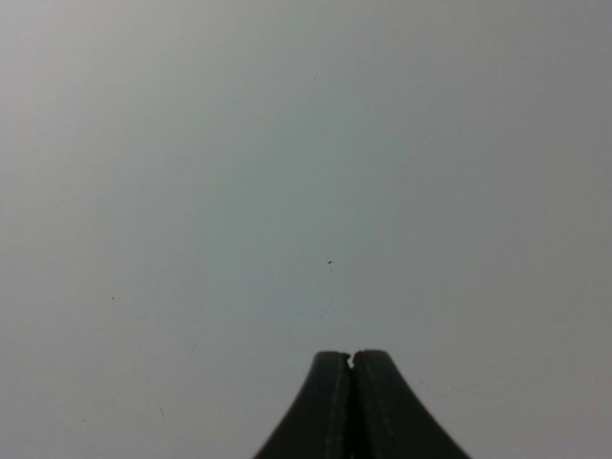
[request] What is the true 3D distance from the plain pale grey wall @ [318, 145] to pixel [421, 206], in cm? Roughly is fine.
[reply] about 12 cm
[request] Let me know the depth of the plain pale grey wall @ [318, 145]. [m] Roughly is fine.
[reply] about 0.65 m
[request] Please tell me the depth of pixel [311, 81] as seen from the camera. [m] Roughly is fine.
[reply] about 0.65 m
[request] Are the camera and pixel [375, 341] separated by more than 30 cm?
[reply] yes
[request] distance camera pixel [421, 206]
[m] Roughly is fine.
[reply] about 0.62 m
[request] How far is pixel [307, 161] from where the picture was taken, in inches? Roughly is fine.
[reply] about 26 in
